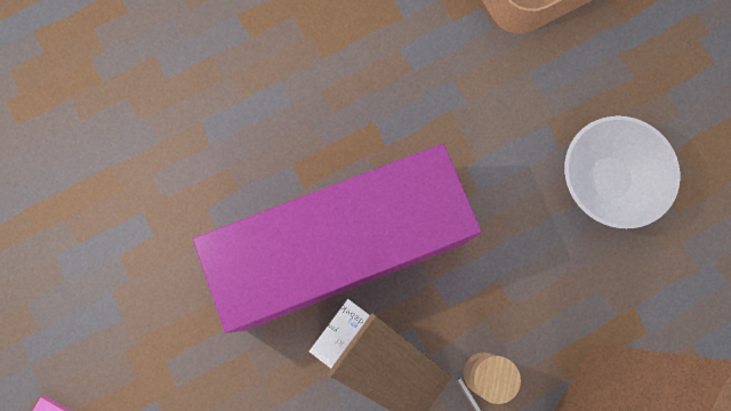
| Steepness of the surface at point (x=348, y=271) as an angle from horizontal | 0 degrees |
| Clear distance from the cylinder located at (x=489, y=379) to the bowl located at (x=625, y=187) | 165 millimeters |
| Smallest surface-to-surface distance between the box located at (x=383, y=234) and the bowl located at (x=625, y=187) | 113 millimeters |
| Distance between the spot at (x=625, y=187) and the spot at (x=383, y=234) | 282 millimeters |
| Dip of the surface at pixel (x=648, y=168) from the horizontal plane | 41 degrees |
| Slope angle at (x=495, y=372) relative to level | 0 degrees |
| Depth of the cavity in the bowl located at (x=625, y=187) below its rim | 30 millimeters |
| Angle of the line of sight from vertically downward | 10 degrees |
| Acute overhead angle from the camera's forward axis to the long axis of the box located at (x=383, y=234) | 66 degrees |
